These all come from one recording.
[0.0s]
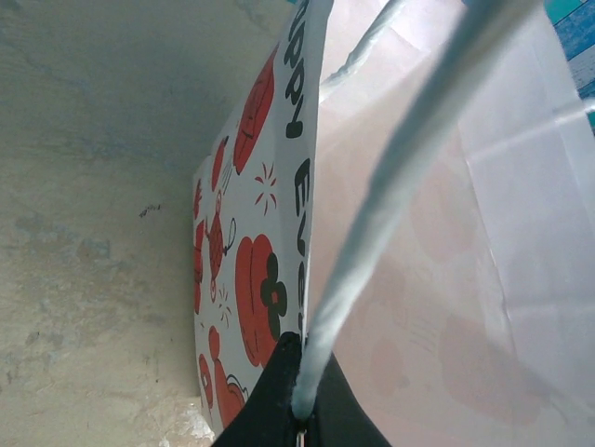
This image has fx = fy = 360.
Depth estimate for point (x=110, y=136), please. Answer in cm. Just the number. 34.5
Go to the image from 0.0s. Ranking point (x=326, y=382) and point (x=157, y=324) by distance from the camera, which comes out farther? point (x=157, y=324)
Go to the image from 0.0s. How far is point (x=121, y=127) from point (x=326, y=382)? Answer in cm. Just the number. 36.0
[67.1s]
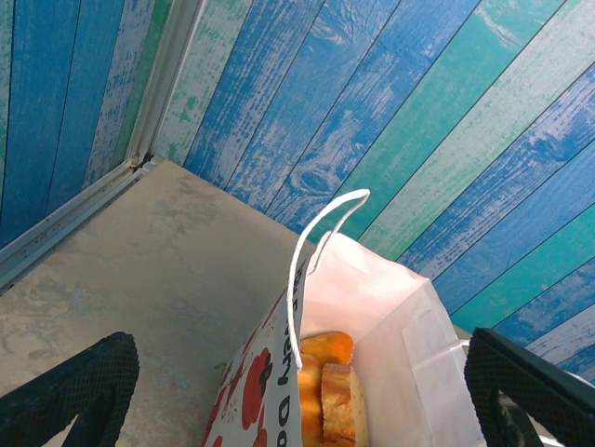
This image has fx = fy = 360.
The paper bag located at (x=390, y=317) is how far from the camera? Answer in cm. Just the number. 37.3
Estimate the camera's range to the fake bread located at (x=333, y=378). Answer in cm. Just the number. 30.7
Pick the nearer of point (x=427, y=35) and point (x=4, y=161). point (x=4, y=161)
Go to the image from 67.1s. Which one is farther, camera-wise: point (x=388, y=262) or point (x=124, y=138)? point (x=124, y=138)
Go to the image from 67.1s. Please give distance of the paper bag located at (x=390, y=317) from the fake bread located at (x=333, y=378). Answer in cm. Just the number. 9.9
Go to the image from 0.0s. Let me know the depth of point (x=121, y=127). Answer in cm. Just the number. 35.3
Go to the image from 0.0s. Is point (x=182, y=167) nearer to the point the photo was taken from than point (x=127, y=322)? No.
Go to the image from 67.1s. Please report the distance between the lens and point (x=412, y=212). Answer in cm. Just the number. 70.0
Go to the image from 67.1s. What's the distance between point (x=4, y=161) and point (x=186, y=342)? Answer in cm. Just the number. 28.7
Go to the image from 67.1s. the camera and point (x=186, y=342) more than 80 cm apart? No.
